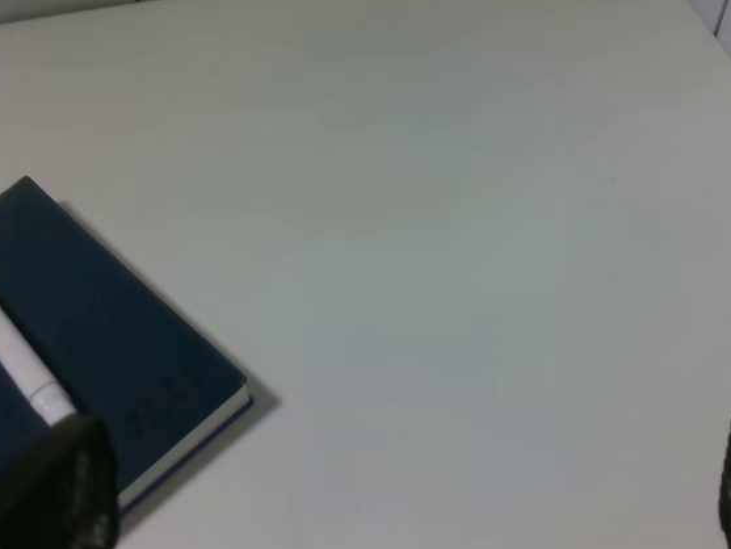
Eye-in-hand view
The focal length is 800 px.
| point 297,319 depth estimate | 45 cm. |
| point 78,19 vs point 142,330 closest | Point 142,330. |
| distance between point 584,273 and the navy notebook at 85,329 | 28 cm. |
